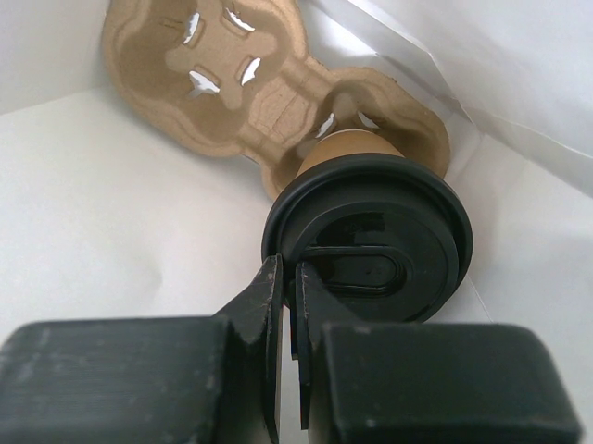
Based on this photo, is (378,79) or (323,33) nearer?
(378,79)

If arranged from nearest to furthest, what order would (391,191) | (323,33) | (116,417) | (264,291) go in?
(116,417)
(264,291)
(391,191)
(323,33)

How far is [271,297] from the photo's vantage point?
0.322 feet

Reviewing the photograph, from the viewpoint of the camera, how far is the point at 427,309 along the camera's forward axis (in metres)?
0.154

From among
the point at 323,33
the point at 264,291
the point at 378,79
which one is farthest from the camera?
the point at 323,33

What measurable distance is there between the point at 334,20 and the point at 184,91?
0.111 m

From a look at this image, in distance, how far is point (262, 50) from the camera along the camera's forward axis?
23.6 cm

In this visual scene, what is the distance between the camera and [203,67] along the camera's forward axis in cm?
24.5

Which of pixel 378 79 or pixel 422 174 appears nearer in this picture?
pixel 422 174

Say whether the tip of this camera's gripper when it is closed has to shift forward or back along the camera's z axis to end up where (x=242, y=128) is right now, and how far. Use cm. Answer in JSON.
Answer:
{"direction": "forward", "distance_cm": 10.8}

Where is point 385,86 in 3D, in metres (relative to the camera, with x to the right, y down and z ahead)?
(0.052, -0.079, 0.212)

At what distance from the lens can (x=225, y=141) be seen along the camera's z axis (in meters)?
0.263

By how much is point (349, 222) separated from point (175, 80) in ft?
0.594

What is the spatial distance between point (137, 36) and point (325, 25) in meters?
0.120

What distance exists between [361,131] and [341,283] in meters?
0.107

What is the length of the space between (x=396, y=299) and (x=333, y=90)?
13.2 cm

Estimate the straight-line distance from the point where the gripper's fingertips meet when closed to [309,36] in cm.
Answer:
16.1

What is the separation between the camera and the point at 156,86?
0.247m

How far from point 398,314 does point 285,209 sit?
0.066 m

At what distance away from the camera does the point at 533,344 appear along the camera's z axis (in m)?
0.033

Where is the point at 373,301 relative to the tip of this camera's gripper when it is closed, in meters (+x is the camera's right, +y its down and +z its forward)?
(0.034, 0.015, 0.001)

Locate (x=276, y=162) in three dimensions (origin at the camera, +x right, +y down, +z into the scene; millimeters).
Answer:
(-15, -42, 259)

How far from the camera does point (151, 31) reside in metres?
0.229

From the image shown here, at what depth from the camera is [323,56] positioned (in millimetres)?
238

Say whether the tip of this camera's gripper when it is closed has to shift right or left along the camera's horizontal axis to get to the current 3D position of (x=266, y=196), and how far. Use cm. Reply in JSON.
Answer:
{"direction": "left", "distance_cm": 2.2}

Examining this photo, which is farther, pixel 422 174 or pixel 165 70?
pixel 165 70

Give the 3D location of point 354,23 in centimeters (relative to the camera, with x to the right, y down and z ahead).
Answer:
(3.6, -12.5, 22.7)
